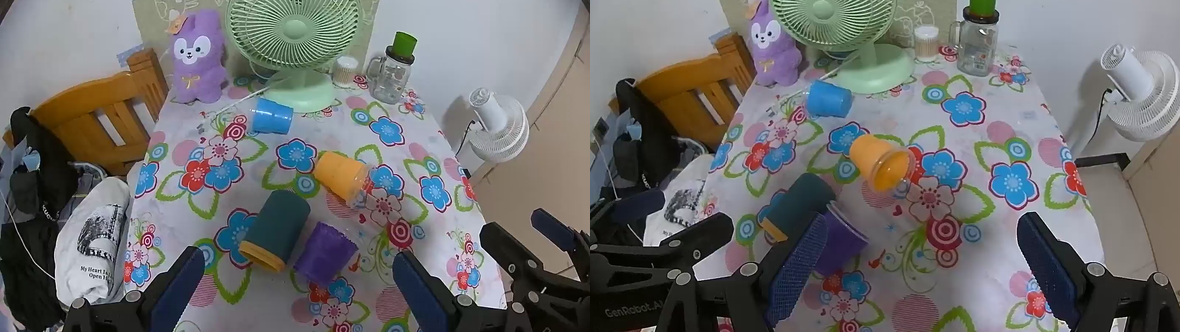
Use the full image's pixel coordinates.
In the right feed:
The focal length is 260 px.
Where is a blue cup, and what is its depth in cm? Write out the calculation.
Position in the image: (829, 100)
Opposite edges: (828, 117), (829, 83)
Size in pixels = sqrt((829 - 828)^2 + (117 - 83)^2) = 34 px
Real size ≈ 6.4 cm
Depth = focal length * real size / size in pixels = 260 * 6.4 / 34 = 48.9 cm
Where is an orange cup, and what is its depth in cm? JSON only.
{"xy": [881, 161], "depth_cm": 33.3}
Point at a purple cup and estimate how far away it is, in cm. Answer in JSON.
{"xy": [842, 246], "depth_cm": 28.2}
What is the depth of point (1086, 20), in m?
0.56
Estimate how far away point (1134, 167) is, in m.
1.04
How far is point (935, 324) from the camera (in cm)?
26.4
